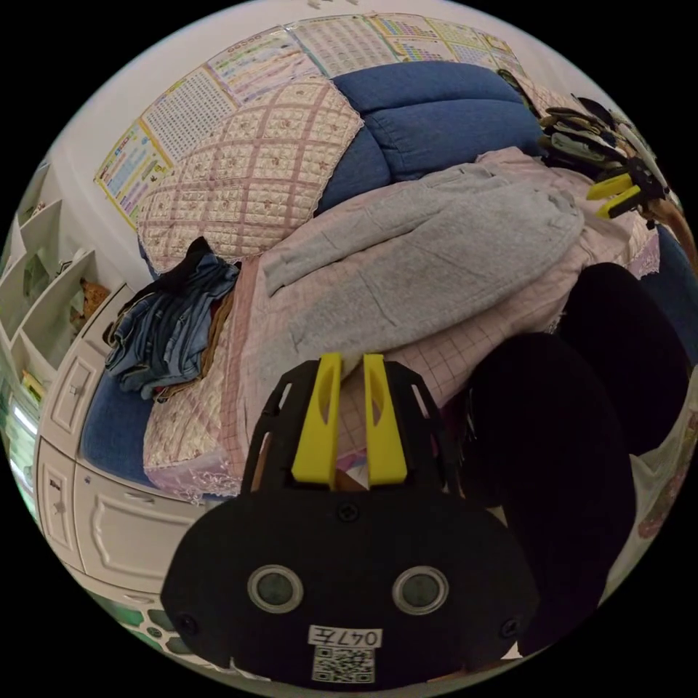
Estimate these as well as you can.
Operator: In the actual world, the surface at [472, 313] is how far from the surface at [246, 265]?
Robot: About 1.009 metres
Operator: I want to know how far the surface at [254, 391] is from the camera.
Robot: About 0.423 metres
Operator: The surface at [246, 265] is further than the surface at [237, 395] by how much?
Robot: About 0.435 metres
Operator: From where this photo was taken, how far away is the surface at [472, 313]?
Robot: About 0.281 metres
Operator: Estimate depth: the surface at [373, 214].
Robot: About 0.616 metres
Operator: What is the depth value of the surface at [249, 219]?
Robot: About 0.769 metres
